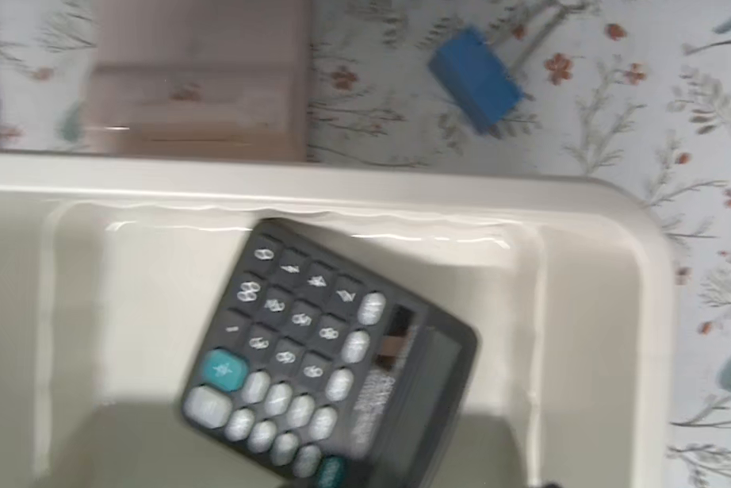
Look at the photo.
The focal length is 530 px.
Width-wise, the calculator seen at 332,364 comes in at fourteen centimetres.
